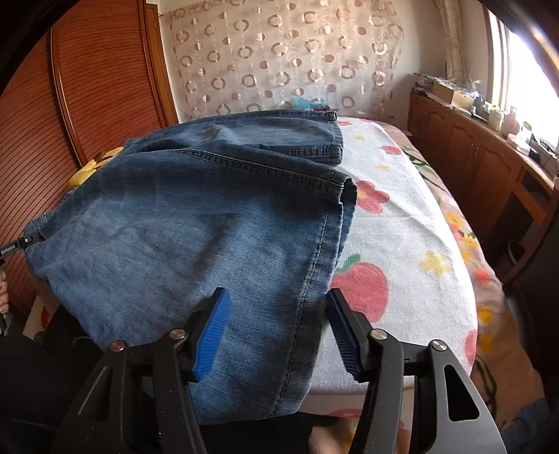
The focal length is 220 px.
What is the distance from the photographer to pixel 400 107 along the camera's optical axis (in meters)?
1.540

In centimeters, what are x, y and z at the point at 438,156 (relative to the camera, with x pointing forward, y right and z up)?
(120.0, 118.9, 60.2)

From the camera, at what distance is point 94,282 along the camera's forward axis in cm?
12.7

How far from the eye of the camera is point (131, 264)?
0.459 ft

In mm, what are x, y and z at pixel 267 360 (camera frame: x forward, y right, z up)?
(99, -5, -62)

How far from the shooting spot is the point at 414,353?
0.063 metres

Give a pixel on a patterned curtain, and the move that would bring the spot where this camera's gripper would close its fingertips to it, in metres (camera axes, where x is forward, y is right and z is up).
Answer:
[280,66], offset (1.394, 0.029, 1.576)

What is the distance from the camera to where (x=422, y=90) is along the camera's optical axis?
123.6 centimetres

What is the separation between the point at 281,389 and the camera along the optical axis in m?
0.088

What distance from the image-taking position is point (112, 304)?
0.116m

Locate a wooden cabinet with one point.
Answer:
[489, 164]

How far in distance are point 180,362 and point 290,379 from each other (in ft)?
0.187

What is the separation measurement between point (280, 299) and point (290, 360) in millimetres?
35

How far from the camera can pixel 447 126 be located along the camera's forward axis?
101.2 cm

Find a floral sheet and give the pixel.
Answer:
(402, 244)

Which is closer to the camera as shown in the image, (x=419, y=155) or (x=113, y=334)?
(x=113, y=334)

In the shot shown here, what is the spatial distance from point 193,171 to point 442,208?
2.220 feet

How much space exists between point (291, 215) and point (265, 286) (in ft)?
0.198

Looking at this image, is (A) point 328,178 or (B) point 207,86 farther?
(B) point 207,86

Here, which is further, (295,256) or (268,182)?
(268,182)
